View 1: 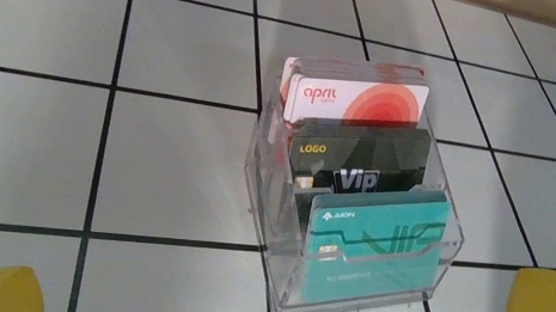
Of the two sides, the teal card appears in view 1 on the right.
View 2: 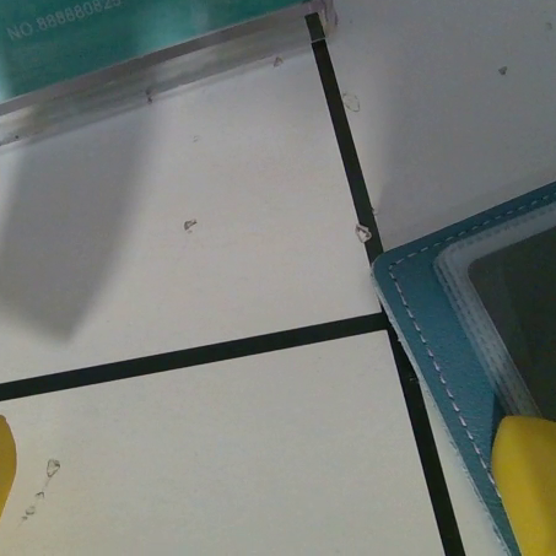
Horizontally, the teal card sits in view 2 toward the left.
